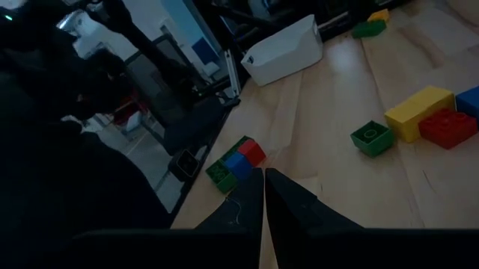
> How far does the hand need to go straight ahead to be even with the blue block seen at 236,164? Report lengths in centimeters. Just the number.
23.9
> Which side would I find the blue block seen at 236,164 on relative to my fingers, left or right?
left
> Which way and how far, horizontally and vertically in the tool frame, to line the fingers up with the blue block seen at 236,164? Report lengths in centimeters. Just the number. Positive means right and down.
-1.9, 11.7
